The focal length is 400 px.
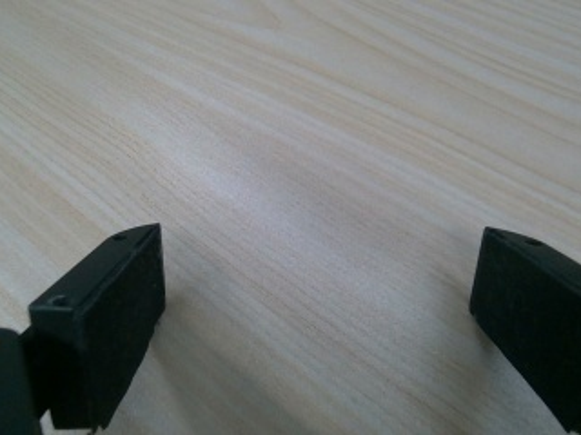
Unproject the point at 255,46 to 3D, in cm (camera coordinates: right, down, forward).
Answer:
(-1.4, -6.7, 15.3)

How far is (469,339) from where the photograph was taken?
10.3 cm

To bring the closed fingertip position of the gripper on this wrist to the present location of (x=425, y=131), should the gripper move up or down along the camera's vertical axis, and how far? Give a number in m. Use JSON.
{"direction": "up", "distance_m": 0.036}

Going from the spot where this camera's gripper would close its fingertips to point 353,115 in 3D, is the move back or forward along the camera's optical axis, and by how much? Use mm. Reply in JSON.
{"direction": "forward", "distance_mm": 26}

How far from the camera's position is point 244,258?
0.367 feet

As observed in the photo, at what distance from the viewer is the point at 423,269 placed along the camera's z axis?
0.368 feet

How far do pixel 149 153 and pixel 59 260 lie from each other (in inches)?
1.68

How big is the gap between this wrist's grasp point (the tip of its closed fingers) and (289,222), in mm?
9

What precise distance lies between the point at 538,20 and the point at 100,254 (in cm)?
18.8

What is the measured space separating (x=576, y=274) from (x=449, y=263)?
44 mm

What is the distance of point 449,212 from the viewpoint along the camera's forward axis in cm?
12.1

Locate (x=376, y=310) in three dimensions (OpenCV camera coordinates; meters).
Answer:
(0.023, 0.025, 0.106)

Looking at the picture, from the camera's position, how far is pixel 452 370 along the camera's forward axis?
9.9 centimetres

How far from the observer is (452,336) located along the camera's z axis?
104mm

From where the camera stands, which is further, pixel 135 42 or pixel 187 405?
pixel 135 42

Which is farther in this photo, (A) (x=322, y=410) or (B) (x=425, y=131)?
(B) (x=425, y=131)

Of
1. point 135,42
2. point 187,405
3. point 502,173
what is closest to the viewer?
point 187,405

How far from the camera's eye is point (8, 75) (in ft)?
0.467

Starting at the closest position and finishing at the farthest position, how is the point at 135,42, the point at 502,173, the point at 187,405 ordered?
the point at 187,405 < the point at 502,173 < the point at 135,42

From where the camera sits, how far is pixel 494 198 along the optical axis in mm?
124

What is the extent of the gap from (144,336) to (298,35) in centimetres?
12.9

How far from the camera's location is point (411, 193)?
4.87 inches

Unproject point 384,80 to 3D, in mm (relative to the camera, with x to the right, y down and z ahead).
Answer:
(34, -51, 147)

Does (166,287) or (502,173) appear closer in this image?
(166,287)

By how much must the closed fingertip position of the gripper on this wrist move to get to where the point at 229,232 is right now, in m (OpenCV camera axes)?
(-0.023, -0.002, 0.003)

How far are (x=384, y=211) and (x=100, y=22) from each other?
13.6 cm
